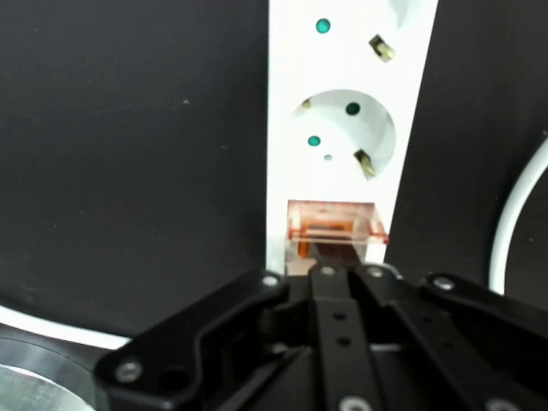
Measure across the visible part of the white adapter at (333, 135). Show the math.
Actual span ≈ 4.9 cm
Endpoints: (267, 135), (408, 137)
Span in the image = √((408 − 267)² + (137 − 135)²) = 141 px
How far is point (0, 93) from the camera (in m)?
0.19
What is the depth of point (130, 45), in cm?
17.2
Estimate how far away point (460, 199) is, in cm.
19.8
